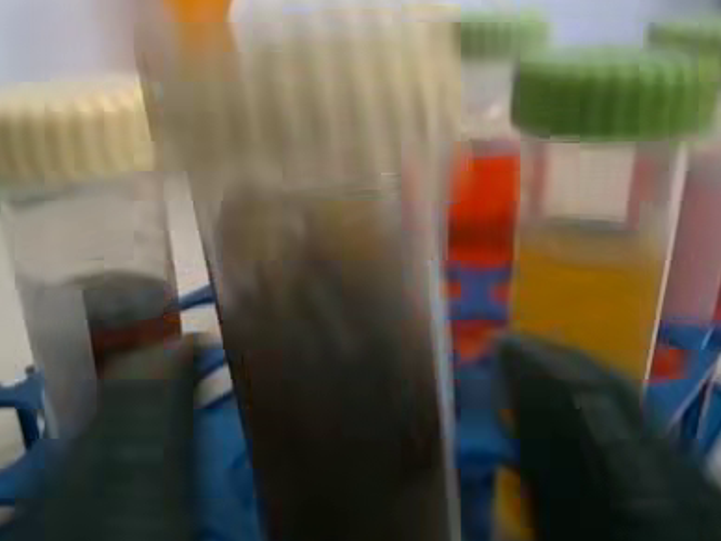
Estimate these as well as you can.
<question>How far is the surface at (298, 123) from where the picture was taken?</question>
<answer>7.7 centimetres.</answer>
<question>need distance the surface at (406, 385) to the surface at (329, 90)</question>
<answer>3.6 centimetres.</answer>
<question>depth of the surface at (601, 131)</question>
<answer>12.4 centimetres.</answer>
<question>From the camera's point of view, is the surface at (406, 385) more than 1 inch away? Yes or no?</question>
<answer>Yes.</answer>
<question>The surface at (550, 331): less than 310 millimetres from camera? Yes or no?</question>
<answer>Yes.</answer>
